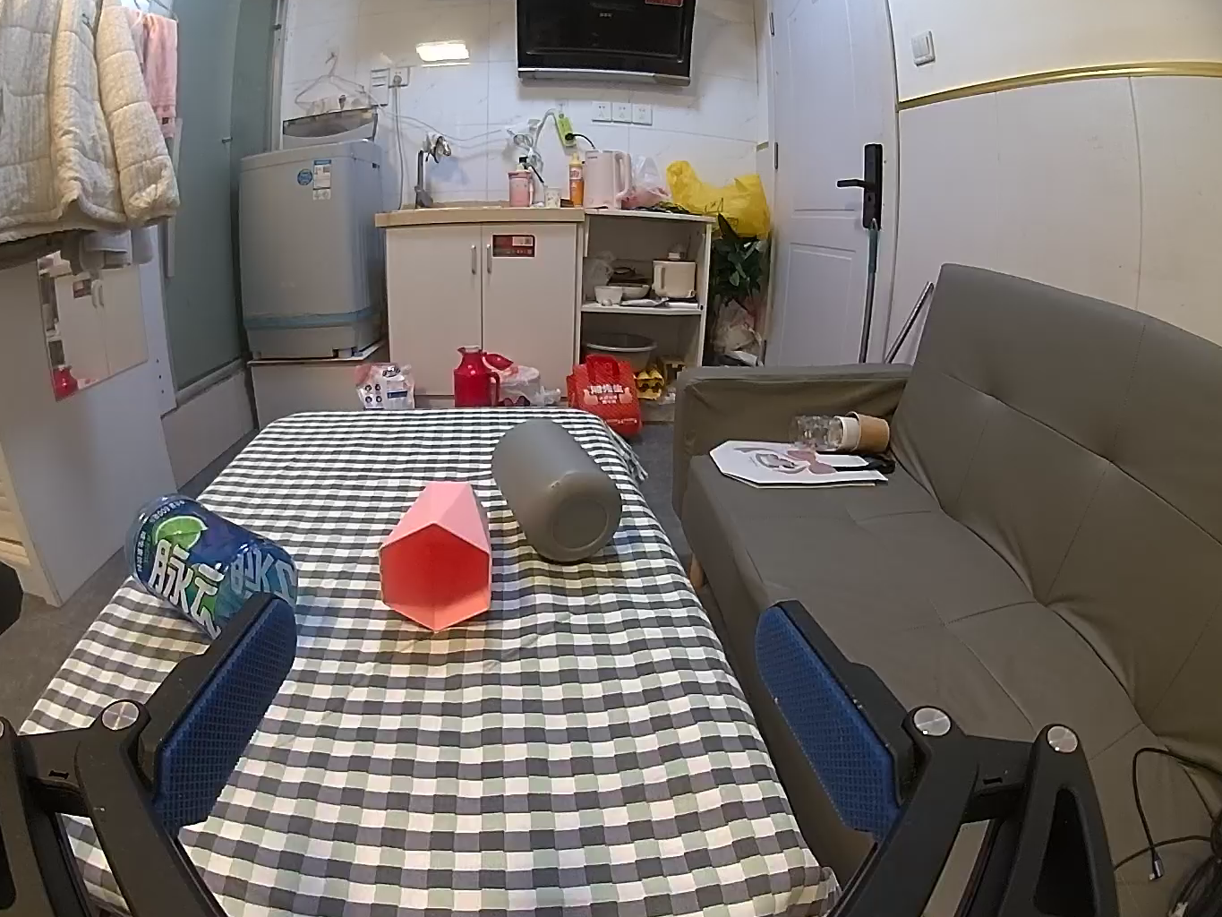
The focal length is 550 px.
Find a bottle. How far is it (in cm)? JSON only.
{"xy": [209, 569], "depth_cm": 24.6}
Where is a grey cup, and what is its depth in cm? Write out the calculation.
Position in the image: (559, 494)
Edge pixels: (518, 523), (591, 458)
Span in pixels = sqrt((591 - 518)^2 + (523 - 458)^2) = 98 px
True span: about 6.4 cm
Distance = focal length * true span / span in pixels = 550 * 6.4 / 98 = 35.9 cm
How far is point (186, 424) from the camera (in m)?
1.581
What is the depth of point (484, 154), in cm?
210.2
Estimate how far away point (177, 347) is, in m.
1.536
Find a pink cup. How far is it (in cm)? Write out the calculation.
Position in the image: (437, 569)
Edge pixels: (379, 560), (490, 553)
Span in pixels = sqrt((490 - 379)^2 + (560 - 553)^2) = 111 px
True span: about 6.2 cm
Distance = focal length * true span / span in pixels = 550 * 6.2 / 111 = 30.7 cm
